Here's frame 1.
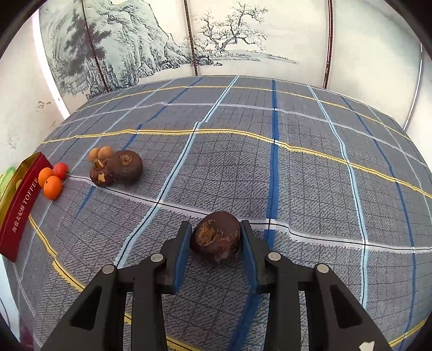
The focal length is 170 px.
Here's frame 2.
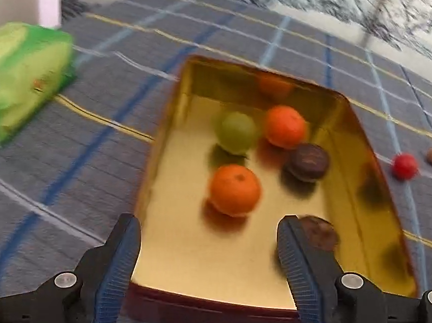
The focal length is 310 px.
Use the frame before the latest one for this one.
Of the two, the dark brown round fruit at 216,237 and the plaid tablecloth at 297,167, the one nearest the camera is the dark brown round fruit.
